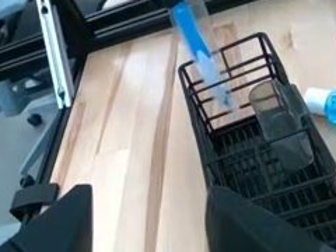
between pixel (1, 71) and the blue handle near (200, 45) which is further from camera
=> Pixel (1, 71)
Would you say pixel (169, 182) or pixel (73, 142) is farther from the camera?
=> Pixel (73, 142)
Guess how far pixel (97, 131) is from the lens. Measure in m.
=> 0.532 metres
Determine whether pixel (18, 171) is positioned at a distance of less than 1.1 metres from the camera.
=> No
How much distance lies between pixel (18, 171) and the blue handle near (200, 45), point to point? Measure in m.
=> 1.717 metres
